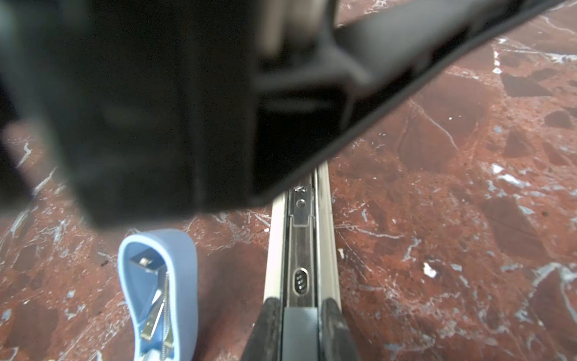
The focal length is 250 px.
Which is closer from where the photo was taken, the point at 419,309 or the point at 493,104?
the point at 419,309

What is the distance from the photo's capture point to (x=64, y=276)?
160mm

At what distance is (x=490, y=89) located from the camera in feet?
0.567

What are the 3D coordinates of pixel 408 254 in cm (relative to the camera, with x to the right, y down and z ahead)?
(6.1, 3.5, 12.7)

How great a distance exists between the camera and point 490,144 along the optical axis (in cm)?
15.0

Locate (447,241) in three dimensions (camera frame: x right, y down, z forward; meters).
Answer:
(0.081, 0.029, 0.127)

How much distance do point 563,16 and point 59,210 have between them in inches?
16.85

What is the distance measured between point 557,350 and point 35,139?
0.389m

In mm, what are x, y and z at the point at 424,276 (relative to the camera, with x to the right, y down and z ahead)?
(65, 43, 121)

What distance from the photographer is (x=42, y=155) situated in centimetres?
22.9

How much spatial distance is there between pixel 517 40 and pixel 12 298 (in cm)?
39.5

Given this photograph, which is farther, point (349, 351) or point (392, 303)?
point (392, 303)

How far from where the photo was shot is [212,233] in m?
0.155

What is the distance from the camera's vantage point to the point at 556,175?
0.133 m

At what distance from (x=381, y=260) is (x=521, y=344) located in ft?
0.194

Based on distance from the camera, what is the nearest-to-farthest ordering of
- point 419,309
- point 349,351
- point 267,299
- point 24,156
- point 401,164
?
point 349,351 < point 267,299 < point 419,309 < point 401,164 < point 24,156

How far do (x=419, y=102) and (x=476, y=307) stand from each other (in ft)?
0.415

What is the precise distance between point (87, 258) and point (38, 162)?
126 millimetres

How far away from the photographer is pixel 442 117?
0.550 ft

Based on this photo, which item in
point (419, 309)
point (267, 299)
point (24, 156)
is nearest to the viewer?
point (267, 299)

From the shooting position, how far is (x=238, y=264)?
0.142 m

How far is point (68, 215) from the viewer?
0.185 meters

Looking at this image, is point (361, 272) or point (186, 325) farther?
point (361, 272)
